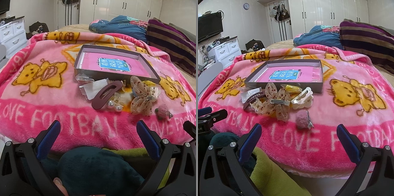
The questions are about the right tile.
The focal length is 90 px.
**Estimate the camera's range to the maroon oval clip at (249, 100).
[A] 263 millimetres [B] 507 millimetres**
A

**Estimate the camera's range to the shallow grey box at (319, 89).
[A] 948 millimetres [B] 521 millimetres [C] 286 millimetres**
C

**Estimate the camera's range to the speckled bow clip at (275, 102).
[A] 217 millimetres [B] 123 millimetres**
A

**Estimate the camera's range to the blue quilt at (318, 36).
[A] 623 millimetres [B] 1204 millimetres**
A

